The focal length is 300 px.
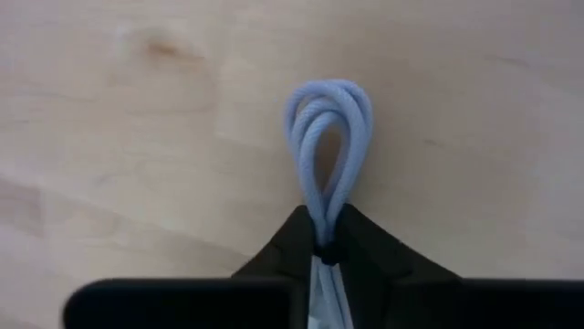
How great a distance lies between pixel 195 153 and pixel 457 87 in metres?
0.09

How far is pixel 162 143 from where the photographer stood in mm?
111

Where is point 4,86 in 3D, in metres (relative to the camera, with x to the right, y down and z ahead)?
(-0.113, -0.031, 0.115)

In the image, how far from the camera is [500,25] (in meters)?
0.08

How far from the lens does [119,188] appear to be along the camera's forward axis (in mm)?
123

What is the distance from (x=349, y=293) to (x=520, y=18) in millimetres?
89

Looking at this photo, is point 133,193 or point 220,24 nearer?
point 220,24

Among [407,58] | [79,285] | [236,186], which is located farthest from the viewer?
[79,285]

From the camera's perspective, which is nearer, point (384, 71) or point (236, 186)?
point (384, 71)

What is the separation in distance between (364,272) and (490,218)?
56 mm

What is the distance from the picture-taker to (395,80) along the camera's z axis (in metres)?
0.09

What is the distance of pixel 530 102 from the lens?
85 mm

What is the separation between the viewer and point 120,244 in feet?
0.44

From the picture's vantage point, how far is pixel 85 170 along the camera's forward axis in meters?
0.12

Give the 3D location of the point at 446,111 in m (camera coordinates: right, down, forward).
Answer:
(0.047, -0.017, 0.090)

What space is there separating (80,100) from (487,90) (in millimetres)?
140

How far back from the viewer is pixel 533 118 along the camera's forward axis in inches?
3.39
